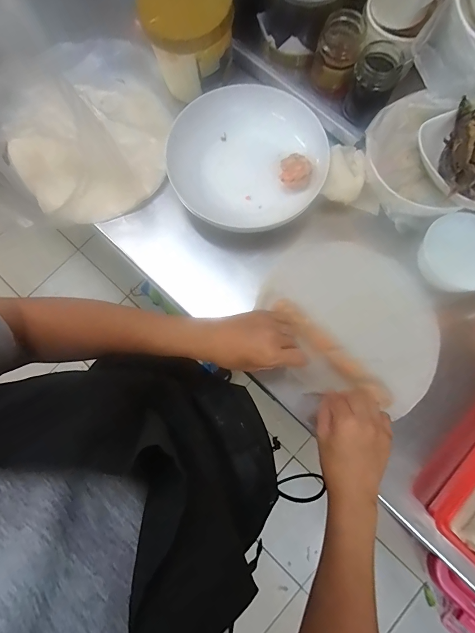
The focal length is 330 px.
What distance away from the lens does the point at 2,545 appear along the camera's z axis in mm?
169

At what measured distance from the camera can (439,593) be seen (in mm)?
653

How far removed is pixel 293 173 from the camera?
1.479 feet

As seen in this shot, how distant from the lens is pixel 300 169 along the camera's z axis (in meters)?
0.446

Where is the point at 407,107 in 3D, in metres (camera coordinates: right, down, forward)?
(0.221, -0.273, 0.425)

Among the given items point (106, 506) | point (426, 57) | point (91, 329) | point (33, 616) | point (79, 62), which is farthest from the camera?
point (79, 62)

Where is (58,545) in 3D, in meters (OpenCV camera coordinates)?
(-0.100, 0.128, 0.182)

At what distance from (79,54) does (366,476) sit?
687 mm

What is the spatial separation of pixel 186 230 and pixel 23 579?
407mm

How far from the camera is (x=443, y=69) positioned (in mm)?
404

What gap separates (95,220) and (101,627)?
45.3 centimetres

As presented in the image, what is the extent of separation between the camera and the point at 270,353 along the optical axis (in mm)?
352

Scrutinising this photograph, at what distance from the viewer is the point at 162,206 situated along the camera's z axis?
1.583 feet

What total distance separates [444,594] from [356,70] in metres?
0.950

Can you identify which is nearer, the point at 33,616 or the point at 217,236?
the point at 33,616

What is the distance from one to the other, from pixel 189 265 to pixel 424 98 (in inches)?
14.86

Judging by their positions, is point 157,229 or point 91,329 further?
point 157,229

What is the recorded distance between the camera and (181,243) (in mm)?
479

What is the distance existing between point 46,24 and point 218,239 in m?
1.003

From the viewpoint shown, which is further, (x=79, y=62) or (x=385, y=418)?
(x=79, y=62)

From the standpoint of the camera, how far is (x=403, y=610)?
105.1cm

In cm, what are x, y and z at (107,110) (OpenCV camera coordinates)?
(-19.0, -30.1, 47.7)

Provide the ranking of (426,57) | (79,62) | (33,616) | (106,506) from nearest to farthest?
(33,616), (106,506), (426,57), (79,62)
